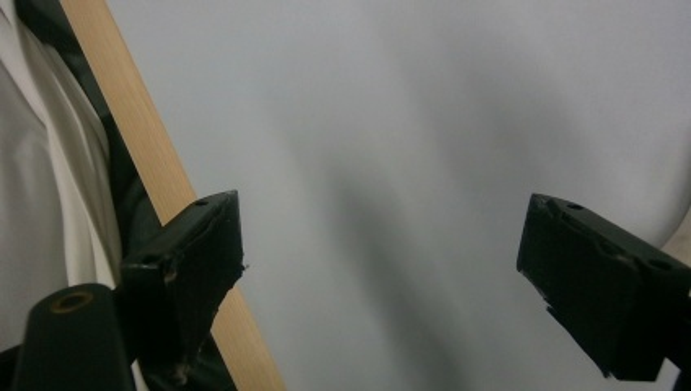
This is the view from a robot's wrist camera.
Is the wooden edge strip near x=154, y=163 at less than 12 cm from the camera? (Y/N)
N
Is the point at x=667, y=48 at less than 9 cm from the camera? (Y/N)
N
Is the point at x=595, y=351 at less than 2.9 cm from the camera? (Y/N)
N
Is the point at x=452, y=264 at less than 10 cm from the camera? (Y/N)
N
